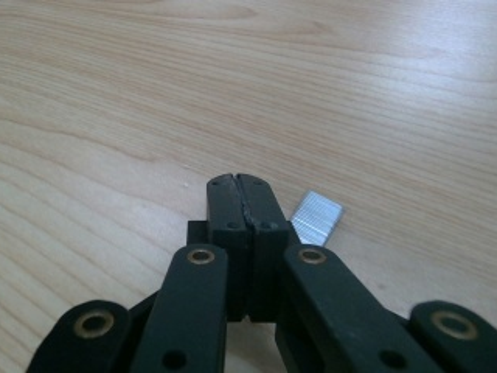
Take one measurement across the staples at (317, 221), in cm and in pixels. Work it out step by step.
Real size ≈ 1.2 cm
Opposite edges: (297, 211), (333, 229)
Apparent size = √((333 − 297)² + (229 − 211)²) = 40 px
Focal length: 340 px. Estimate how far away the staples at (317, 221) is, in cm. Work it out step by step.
Depth = focal length × real size ÷ apparent size = 340 × 1.2 ÷ 40 = 10.2 cm
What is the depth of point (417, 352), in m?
0.05
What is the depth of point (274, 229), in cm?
7.7
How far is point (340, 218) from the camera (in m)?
0.11
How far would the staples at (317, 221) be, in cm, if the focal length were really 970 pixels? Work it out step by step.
Depth = focal length × real size ÷ apparent size = 970 × 1.2 ÷ 40 = 29.1 cm
